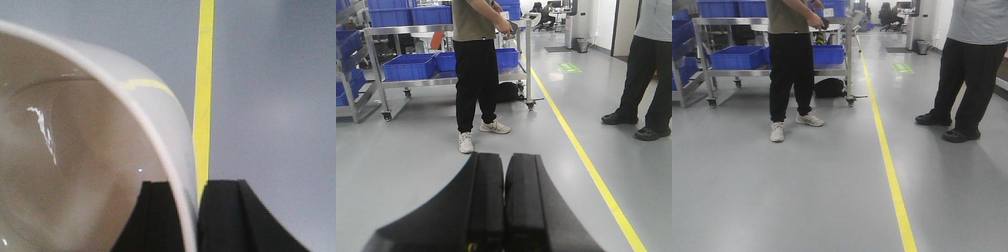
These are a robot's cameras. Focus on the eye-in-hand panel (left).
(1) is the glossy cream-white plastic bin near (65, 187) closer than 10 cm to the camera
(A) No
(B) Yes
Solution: (A) No
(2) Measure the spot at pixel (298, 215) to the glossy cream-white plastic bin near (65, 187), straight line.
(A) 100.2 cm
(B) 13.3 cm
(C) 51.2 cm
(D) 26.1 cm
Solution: (A) 100.2 cm
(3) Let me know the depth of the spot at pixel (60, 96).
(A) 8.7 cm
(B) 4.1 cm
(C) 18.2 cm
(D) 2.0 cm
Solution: (C) 18.2 cm
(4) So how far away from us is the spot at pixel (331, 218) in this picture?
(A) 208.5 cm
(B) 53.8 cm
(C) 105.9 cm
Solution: (C) 105.9 cm
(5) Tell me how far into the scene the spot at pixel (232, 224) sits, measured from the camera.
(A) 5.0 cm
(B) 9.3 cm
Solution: (B) 9.3 cm
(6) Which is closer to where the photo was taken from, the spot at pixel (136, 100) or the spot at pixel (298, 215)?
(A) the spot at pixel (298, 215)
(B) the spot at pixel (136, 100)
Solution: (B) the spot at pixel (136, 100)
